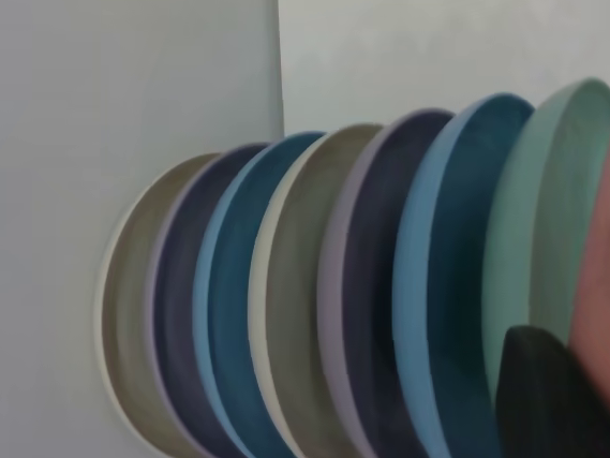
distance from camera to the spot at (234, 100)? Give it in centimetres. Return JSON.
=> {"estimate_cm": 46.4}
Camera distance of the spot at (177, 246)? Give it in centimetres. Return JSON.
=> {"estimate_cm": 33.1}
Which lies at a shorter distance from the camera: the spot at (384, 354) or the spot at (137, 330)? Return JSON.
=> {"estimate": "spot at (384, 354)"}
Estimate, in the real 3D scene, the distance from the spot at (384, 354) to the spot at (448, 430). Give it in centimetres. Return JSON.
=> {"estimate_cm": 4.0}
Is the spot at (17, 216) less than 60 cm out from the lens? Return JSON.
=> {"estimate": true}
